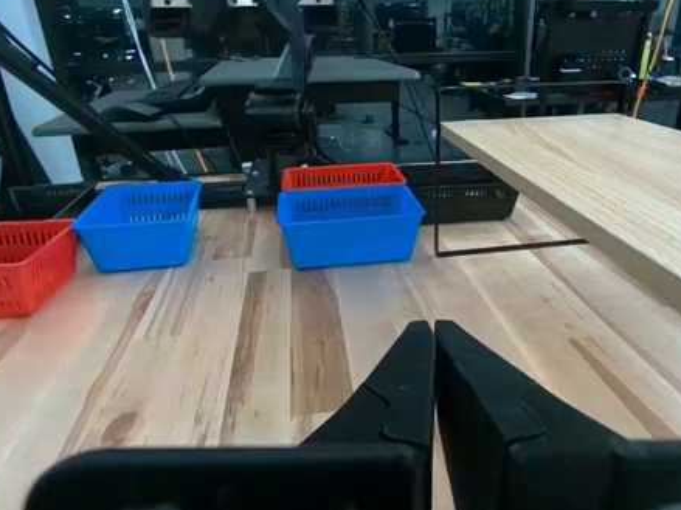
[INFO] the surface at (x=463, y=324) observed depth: 17 inches
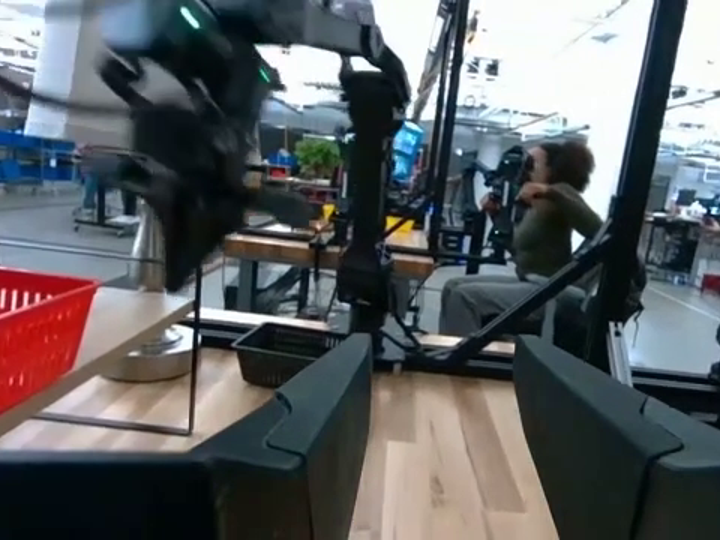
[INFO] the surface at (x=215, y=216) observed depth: 16 inches
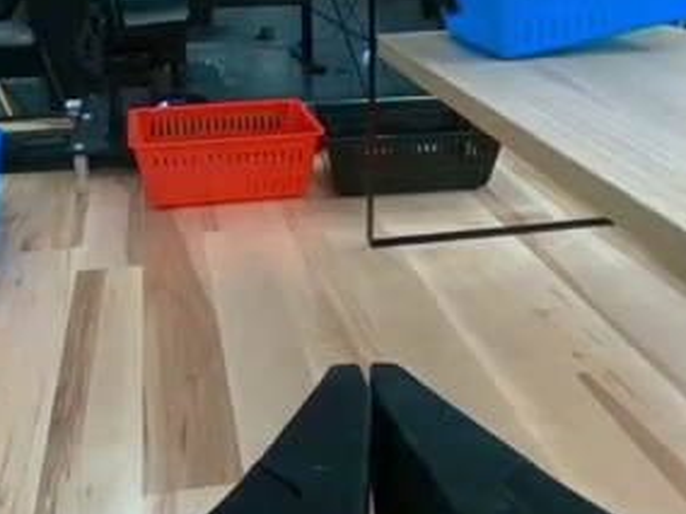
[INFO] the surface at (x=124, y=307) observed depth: 19 inches
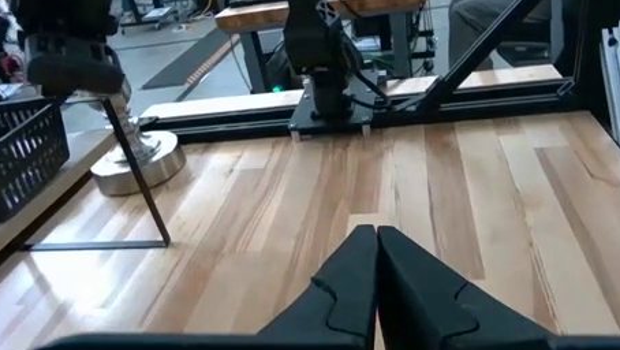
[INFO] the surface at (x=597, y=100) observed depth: 22 inches
